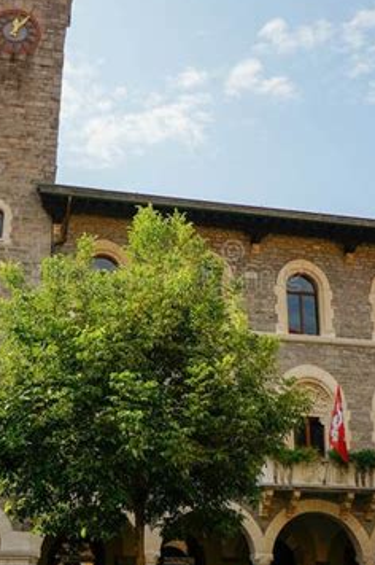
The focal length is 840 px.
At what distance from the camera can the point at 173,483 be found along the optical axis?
1440 centimetres

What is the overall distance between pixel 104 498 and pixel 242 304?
10.2 m

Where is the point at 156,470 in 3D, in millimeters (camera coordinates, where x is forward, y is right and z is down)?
(13920, -514, 3093)

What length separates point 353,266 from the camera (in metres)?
24.6

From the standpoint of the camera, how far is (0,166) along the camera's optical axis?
23102mm

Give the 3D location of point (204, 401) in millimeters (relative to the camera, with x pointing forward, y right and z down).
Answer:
(14381, 283, 2031)

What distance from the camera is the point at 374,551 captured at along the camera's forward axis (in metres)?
22.5

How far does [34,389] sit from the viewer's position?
14.3 meters

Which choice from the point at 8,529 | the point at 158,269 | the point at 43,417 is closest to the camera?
the point at 43,417

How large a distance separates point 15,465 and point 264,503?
911 cm

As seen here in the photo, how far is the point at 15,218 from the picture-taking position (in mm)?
22627

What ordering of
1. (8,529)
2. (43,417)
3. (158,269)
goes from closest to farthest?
(43,417) → (158,269) → (8,529)

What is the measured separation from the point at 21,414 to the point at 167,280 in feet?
11.6

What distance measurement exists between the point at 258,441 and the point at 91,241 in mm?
5286

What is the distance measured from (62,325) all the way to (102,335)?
955 millimetres

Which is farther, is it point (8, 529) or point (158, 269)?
point (8, 529)

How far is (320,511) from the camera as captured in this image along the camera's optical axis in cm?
2227

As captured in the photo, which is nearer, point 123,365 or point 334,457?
point 123,365

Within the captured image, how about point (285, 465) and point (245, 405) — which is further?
point (285, 465)

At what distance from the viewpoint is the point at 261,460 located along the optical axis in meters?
15.3

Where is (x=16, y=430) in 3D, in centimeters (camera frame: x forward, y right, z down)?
(1420, -289, 250)

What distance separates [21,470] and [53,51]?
1441 centimetres

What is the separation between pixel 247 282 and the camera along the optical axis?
23.5 metres
